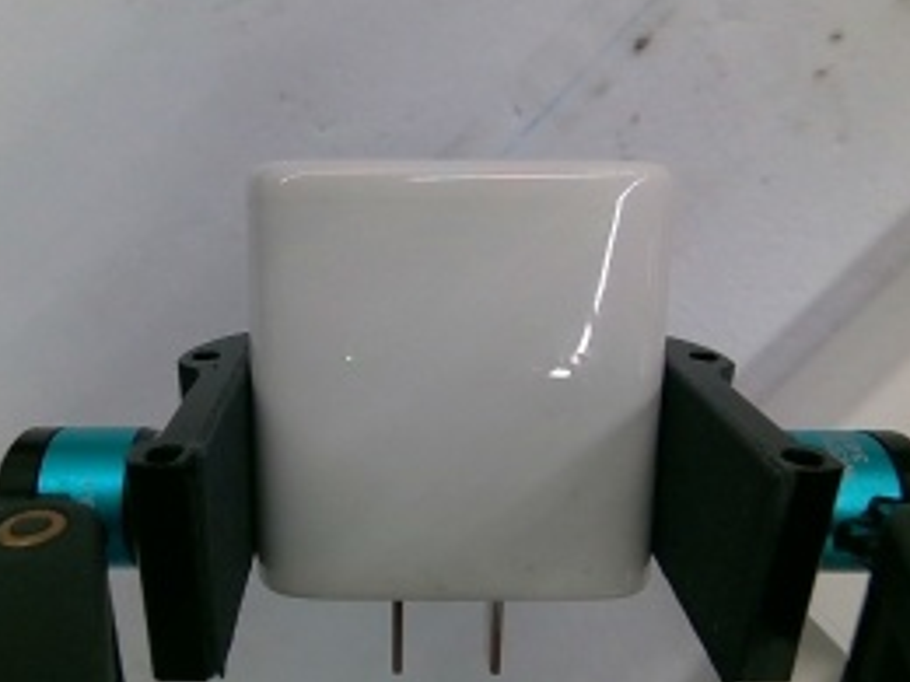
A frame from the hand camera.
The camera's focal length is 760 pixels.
Operator: Jaw opening for the white square plug adapter at (456, 337)? Answer in a sentence.
Robot: I'd estimate 1.9 in.
Operator: How far does the white square plug adapter at (456, 337) lie from the point of view of this shot? Tell me briefly.
Robot: Depth: 3.5 in.
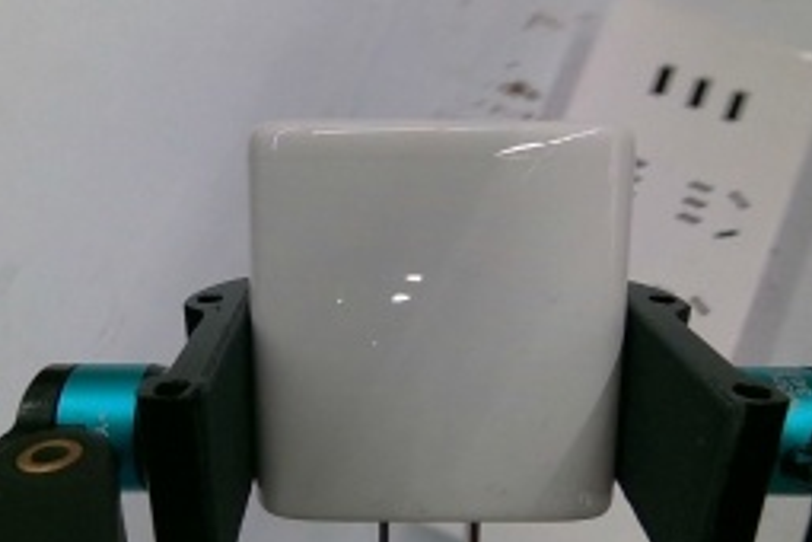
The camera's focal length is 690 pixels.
Operator: How far does the white square plug adapter at (444, 227) lie from the point of view of this shot? Tell me briefly.
Robot: Depth: 3.4 in.
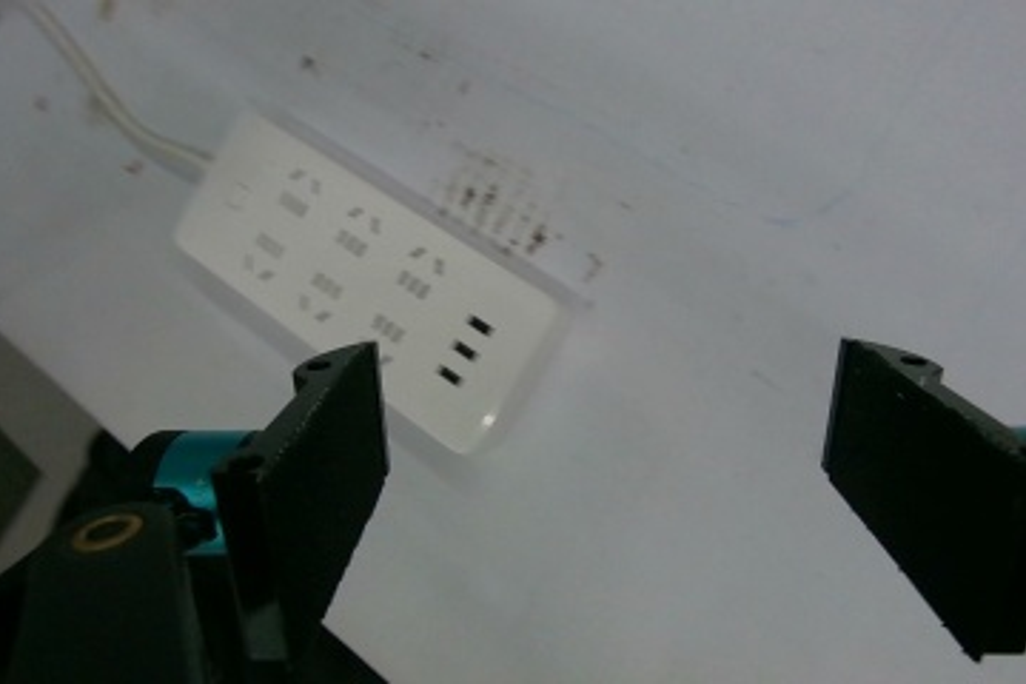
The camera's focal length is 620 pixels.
Operator: How far does the white power strip at (357, 275) lie from the point of view of this shot? Tell me briefly.
Robot: Depth: 12.2 in.
